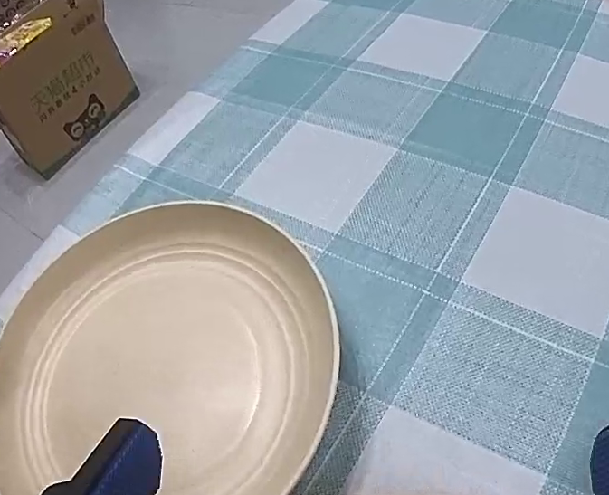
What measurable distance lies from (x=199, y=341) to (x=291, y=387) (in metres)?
0.060

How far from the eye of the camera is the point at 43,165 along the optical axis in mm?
1150

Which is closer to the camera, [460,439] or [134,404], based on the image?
[460,439]

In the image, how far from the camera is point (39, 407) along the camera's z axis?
10.74 inches

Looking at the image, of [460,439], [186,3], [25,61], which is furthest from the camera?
[186,3]

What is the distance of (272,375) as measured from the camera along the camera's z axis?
0.254m

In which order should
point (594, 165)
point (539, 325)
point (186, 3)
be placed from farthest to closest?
point (186, 3) > point (594, 165) > point (539, 325)

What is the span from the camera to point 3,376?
0.897 ft

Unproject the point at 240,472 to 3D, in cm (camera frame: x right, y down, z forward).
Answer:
(-3.0, 9.8, 22.9)

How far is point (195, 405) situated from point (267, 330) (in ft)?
0.168

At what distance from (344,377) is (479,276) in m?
0.084

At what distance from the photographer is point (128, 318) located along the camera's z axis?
0.294 m

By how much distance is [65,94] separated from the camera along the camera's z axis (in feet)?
3.657

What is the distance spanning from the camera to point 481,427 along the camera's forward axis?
8.76 inches

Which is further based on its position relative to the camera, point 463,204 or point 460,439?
point 463,204

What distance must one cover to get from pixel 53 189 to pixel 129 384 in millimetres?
1025

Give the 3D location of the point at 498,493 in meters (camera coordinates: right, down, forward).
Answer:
(0.078, 0.102, 0.203)

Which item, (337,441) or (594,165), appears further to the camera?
(594,165)

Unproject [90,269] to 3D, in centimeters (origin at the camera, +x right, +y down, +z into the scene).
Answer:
(-12.7, 1.1, 31.1)

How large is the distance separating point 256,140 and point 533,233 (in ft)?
0.624

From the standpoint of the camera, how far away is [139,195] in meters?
0.363

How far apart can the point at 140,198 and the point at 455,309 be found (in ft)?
0.717

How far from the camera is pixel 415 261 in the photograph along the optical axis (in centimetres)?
28.2
